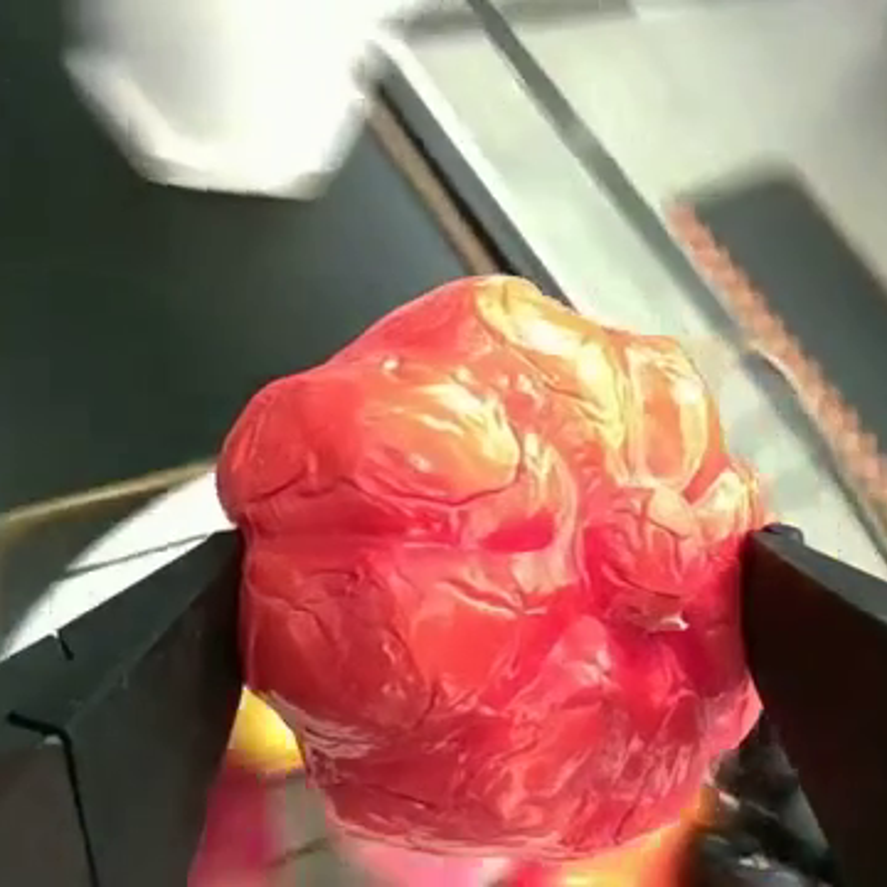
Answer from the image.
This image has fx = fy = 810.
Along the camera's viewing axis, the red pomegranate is 3.7 inches out.
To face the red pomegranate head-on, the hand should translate 0.2 inches to the left and 0.4 inches up.
